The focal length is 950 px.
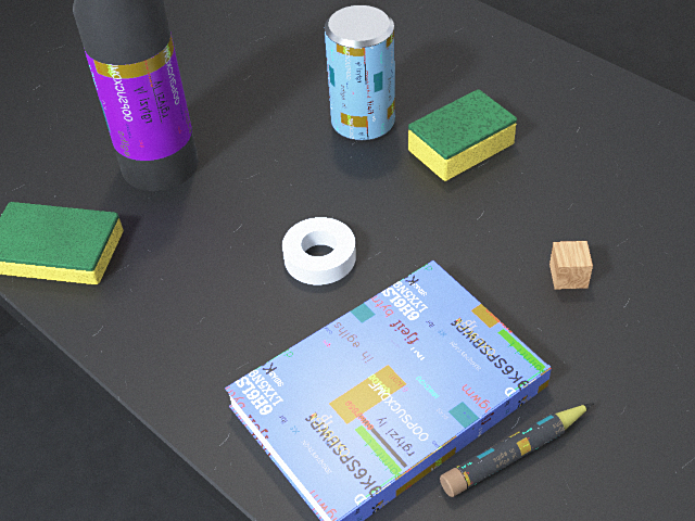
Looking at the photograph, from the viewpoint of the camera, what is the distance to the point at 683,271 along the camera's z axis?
839mm

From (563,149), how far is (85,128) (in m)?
0.492

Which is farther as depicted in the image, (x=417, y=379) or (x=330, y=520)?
(x=417, y=379)

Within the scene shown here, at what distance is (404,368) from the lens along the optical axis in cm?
75.2

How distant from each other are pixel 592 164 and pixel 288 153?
304mm

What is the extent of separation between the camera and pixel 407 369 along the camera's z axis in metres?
0.751

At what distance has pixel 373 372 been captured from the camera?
75.1cm

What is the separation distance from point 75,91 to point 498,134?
18.13 inches

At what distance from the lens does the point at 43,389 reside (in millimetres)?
1617

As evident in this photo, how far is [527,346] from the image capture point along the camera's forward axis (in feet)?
2.495

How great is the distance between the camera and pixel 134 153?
902 mm

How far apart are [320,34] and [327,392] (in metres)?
0.510

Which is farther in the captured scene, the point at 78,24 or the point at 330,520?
the point at 78,24

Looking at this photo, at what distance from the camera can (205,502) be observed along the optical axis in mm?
1463

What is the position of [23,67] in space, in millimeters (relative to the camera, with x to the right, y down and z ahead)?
(-360, -214, 1077)

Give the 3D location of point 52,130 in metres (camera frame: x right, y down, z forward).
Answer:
(-0.305, -0.134, 1.003)
